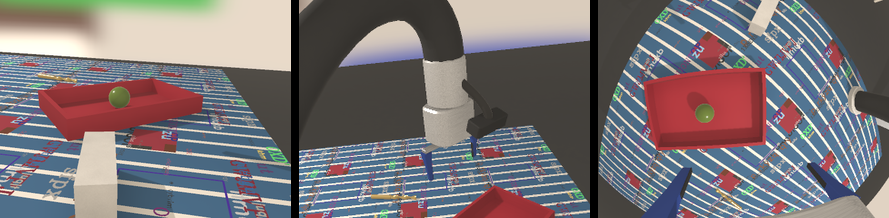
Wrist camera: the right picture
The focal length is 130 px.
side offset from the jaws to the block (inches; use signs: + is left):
-1.9
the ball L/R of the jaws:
left
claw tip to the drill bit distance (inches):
13.0
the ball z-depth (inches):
9.9
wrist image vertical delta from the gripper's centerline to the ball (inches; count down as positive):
-0.4
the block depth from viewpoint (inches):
7.3
